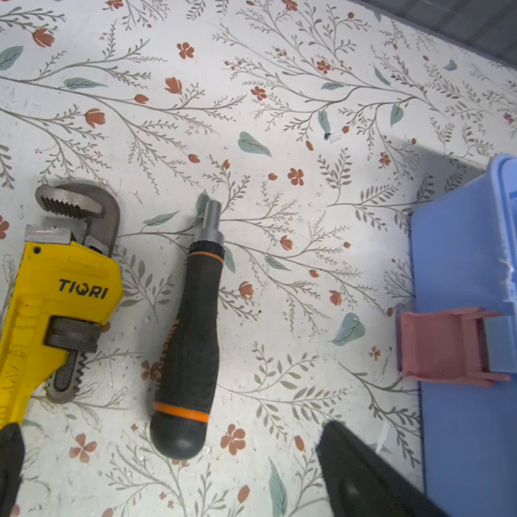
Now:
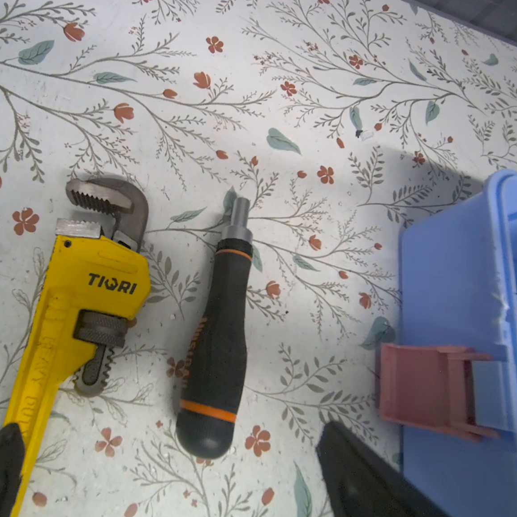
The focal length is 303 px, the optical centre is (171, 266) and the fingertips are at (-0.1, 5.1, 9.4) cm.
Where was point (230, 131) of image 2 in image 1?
[202, 135]
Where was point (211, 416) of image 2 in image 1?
[184, 418]
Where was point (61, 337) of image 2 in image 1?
[32, 344]
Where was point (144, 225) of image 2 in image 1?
[116, 229]
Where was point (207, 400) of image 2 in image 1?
[179, 401]
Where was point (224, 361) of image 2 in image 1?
[195, 362]
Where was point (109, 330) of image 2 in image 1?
[81, 335]
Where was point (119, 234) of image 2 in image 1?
[90, 239]
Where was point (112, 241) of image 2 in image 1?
[83, 246]
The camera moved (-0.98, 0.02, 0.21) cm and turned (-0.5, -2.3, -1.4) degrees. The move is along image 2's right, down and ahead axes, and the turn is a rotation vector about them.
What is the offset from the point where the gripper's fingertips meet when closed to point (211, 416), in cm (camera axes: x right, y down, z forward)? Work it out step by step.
Same point in image 1: (184, 418)
Lens distortion: small
With the camera's turn undone = (184, 418) rotated by (0.5, 2.3, 1.4) degrees = (192, 415)
Disparity in x = 192 − 211 = -19 px
Pixels from centre = 192 − 171 = 21 px
Depth = (focal length × move right − pixels from centre × move ahead) ÷ disparity = (303 × (-0.98) − 21 × 0.21) ÷ (-19) = (-296.94 − 4.41) ÷ (-19) = -301.35 ÷ (-19) = 15.9 cm
Right of the camera ≈ 2.1 cm
Down from the camera ≈ 7.3 cm
From the fingertips = (right, down, depth) − fingertips = (2.1, 7.3, 15.9) − (-0.1, 5.1, 9.4) = (2.2, 2.2, 6.5) cm
Is that point where the fingertips would close? no
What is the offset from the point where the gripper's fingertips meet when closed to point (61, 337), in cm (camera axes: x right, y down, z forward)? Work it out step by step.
Same point in image 1: (32, 344)
Lens distortion: small
With the camera's turn undone = (32, 344) rotated by (0.5, 2.3, 1.4) degrees = (45, 337)
Disparity in x = 45 − 61 = -16 px
Pixels from centre = 45 − 171 = -126 px
Depth = (focal length × move right − pixels from centre × move ahead) ÷ disparity = (303 × (-0.98) − (-126) × 0.21) ÷ (-16) = (-296.94 − (-26.46)) ÷ (-16) = -270.48 ÷ (-16) = 16.9 cm
Right of the camera ≈ -6.2 cm
Down from the camera ≈ 3.7 cm
From the fingertips = (right, down, depth) − fingertips = (-6.2, 3.7, 16.9) − (-0.1, 5.1, 9.4) = (-6.1, -1.4, 7.5) cm
Is that point where the fingertips would close? no
